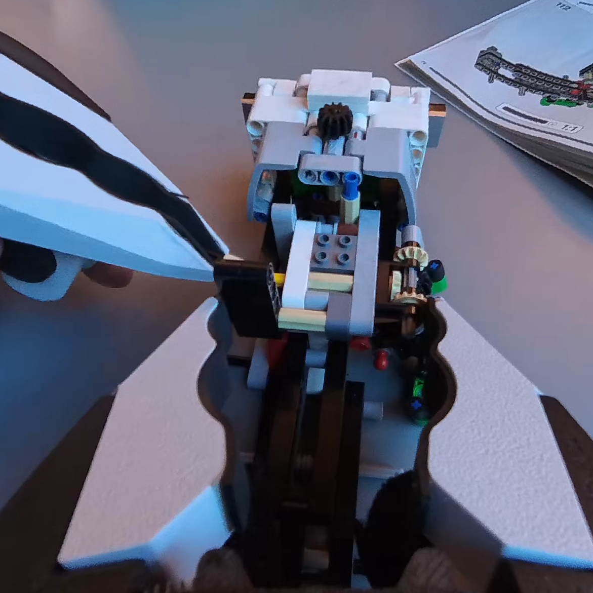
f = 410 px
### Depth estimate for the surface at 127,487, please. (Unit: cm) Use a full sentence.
From the lens, the surface at 127,487 is about 7.0 cm away.

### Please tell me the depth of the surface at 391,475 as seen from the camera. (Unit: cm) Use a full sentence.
The surface at 391,475 has a depth from the camera of 14.7 cm.

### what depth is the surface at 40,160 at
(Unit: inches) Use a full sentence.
Relative to the camera, the surface at 40,160 sits at a depth of 5.3 in.

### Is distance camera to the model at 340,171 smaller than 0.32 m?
yes

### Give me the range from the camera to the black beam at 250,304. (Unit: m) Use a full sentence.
From where the picture was taken, the black beam at 250,304 is about 0.130 m away.

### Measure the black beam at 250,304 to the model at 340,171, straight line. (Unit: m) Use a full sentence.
The straight-line distance between the black beam at 250,304 and the model at 340,171 is 0.058 m.

